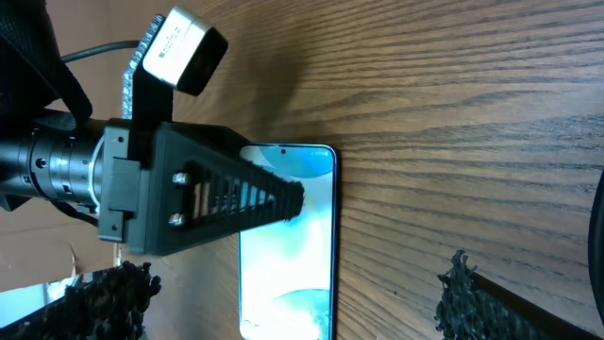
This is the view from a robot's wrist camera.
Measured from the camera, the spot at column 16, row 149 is 0.17m away.
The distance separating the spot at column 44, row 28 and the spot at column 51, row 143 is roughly 0.06m.
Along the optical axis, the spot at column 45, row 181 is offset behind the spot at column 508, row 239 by 0.04m.
